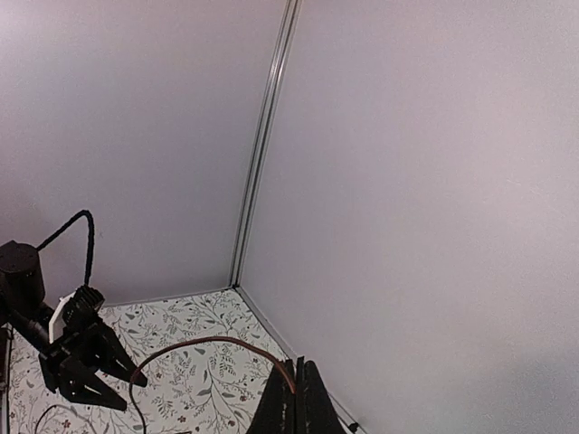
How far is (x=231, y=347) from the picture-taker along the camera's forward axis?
0.753 m

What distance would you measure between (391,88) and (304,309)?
0.555m

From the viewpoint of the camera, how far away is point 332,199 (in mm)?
666

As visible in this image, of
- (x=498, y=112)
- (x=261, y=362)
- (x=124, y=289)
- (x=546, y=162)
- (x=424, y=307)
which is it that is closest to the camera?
(x=546, y=162)

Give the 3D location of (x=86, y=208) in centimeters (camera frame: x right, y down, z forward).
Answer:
(-52.4, -1.8, 67.5)

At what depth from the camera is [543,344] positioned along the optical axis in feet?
1.030

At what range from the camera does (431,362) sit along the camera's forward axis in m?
0.471

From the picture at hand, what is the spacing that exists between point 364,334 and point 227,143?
60.3cm

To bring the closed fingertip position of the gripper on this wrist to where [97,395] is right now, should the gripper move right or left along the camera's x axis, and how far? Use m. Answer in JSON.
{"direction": "left", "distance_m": 0.209}

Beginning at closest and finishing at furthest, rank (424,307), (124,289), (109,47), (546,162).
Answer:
(546,162)
(424,307)
(109,47)
(124,289)

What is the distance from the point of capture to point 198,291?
0.987 metres

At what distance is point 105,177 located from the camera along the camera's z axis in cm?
67.6

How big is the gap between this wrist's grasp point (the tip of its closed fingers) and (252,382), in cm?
67.3

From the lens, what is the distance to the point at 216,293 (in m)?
0.953

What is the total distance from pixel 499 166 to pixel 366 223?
28.0cm

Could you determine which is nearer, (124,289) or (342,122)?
(342,122)

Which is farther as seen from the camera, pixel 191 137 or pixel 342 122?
pixel 191 137

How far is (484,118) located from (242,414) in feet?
2.382

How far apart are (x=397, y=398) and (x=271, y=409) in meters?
0.604

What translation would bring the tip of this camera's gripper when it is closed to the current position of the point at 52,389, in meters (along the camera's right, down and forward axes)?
(-0.266, 0.142, 0.141)

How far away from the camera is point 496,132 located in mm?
377

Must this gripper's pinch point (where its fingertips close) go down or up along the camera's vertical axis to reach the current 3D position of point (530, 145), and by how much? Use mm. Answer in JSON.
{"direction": "up", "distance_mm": 150}

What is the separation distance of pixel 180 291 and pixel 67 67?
2.428ft

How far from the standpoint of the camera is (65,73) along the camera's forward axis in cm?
51.6

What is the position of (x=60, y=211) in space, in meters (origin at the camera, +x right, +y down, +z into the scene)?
(-0.585, -0.010, 0.634)

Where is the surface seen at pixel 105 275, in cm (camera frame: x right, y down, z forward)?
(-53.7, 17.4, 77.4)

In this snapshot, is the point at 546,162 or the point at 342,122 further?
the point at 342,122
